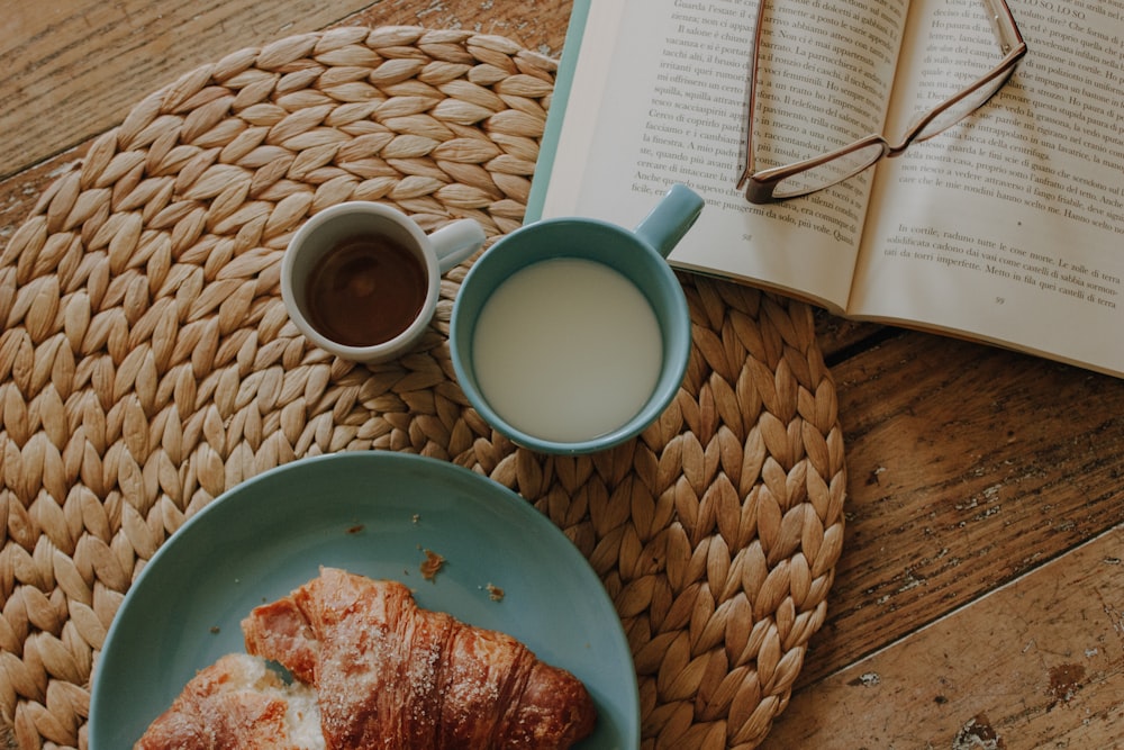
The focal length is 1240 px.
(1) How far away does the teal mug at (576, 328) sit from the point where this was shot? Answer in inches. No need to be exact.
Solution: The depth is 18 inches.
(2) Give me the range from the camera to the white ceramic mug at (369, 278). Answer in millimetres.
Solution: 482 millimetres, roughly.
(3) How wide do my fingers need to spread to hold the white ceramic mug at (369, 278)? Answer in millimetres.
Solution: The white ceramic mug at (369, 278): about 62 millimetres.
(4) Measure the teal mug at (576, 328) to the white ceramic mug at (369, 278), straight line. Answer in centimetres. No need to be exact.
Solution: 8 centimetres or so.
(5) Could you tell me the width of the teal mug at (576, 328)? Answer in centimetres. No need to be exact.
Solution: Approximately 9 centimetres.
